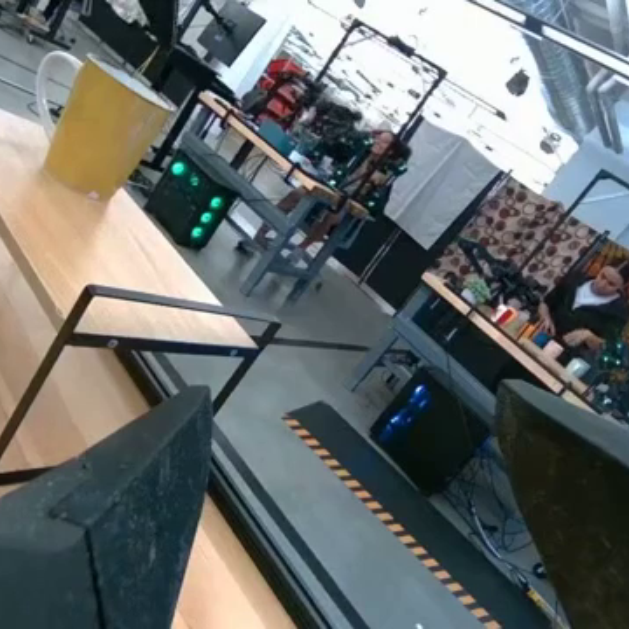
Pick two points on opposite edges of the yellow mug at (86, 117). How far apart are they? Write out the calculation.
Real span ≈ 12.4 cm
Edge pixels: (49, 174), (118, 71)
Span in the image = √((118 − 49)² + (174 − 71)²) = 124 px
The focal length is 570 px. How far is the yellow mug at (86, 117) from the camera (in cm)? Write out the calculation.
Depth = focal length × real span ÷ span in the image = 570 × 12.4 ÷ 124 = 57.0 cm
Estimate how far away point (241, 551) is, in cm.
51.6
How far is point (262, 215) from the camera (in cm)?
360.4
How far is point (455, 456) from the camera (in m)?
2.802
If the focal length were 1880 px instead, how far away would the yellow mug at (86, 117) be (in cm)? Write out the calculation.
Depth = focal length × real span ÷ span in the image = 1880 × 12.4 ÷ 124 = 188.0 cm
